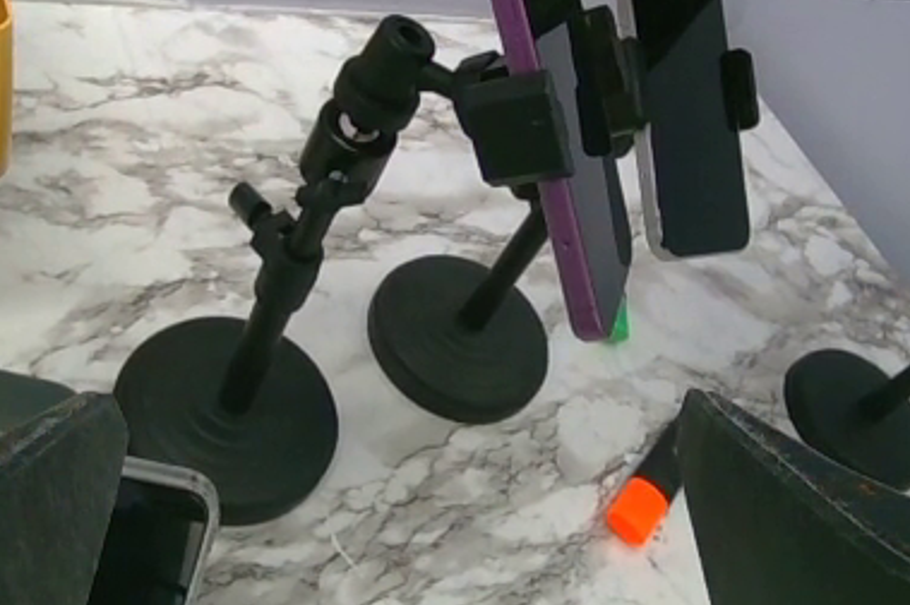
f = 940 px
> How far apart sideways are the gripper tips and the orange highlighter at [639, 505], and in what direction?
right 0.117m
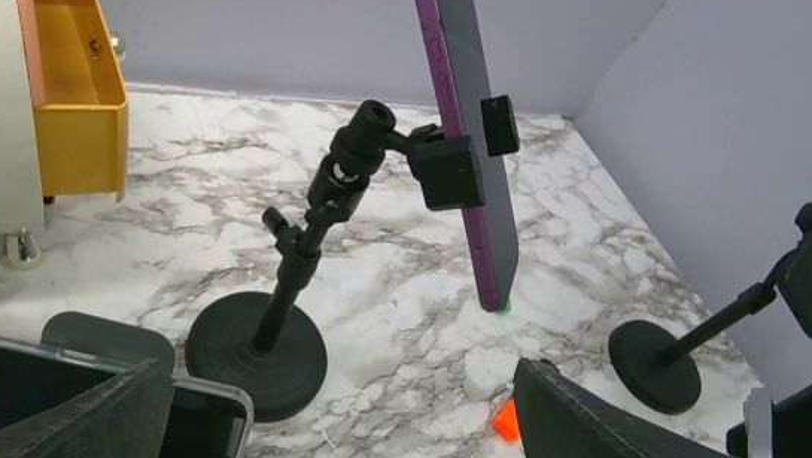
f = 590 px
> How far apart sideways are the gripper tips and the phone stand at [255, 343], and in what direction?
left 0.079m
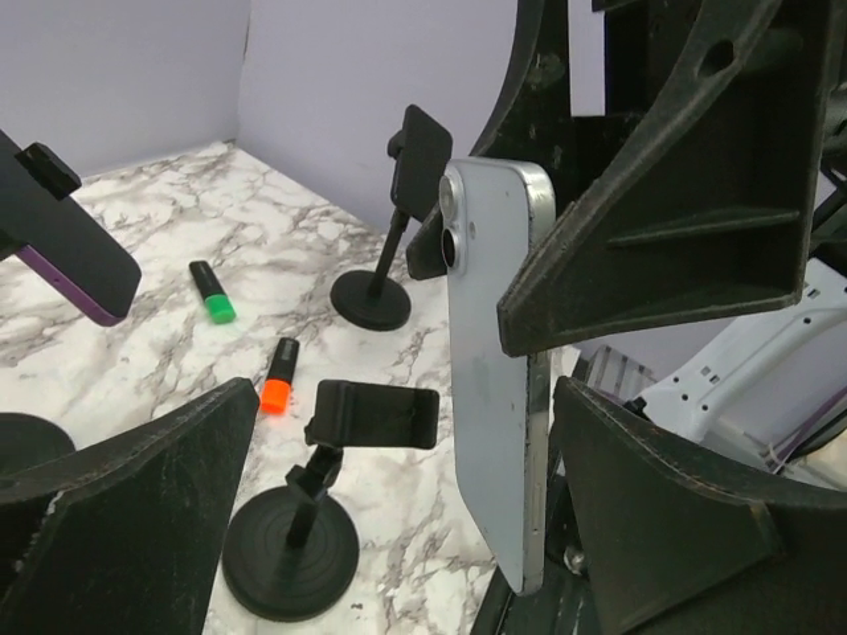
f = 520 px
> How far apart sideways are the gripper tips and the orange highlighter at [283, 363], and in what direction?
left 0.150m
